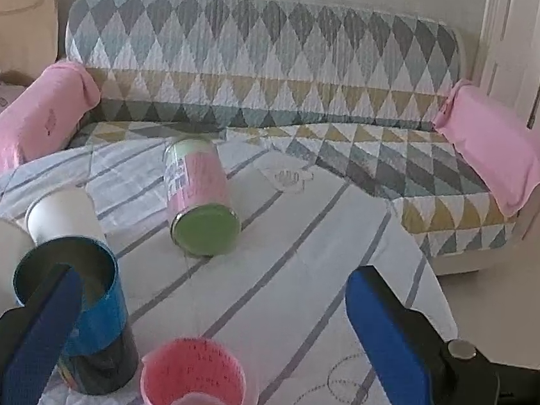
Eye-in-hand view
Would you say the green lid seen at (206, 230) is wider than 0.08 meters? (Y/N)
N
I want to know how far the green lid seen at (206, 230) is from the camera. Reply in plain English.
Its depth is about 0.358 meters.
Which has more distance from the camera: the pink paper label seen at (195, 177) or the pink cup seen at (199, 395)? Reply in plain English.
The pink paper label lies farther out.
